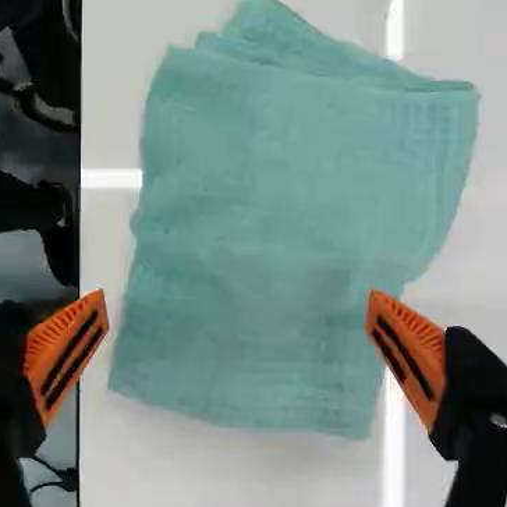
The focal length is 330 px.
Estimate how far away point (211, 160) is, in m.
0.190
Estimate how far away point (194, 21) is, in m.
0.214
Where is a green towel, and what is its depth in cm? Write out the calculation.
Pixel: (307, 162)
Endpoints: (213, 422), (339, 43)
Size in the image = sqrt((339 - 213)**2 + (422 - 43)**2) = 399 px
Real size ~ 23.7 cm
Distance from the camera = focal length * real size / size in the image = 330 * 23.7 / 399 = 19.6 cm
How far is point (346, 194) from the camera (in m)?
0.187
